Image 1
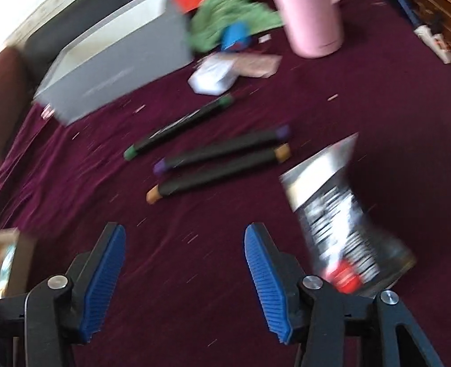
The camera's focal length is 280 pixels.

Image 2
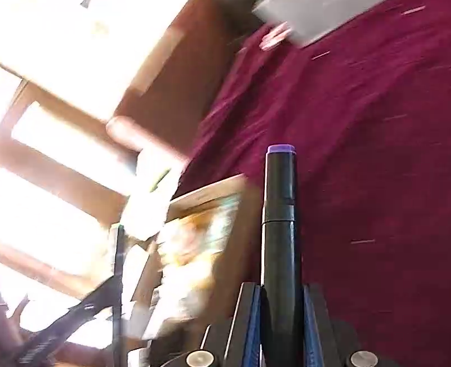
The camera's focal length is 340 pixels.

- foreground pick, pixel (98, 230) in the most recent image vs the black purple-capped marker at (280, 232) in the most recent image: black purple-capped marker at (280, 232) in the most recent image
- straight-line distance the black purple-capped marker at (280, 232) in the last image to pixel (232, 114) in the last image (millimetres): 427
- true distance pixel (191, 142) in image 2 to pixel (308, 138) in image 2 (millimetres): 1256
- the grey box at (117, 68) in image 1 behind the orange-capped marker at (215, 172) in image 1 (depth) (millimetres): 112
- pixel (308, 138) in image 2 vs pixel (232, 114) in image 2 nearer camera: pixel (308, 138) in image 2
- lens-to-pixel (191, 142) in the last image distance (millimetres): 1551
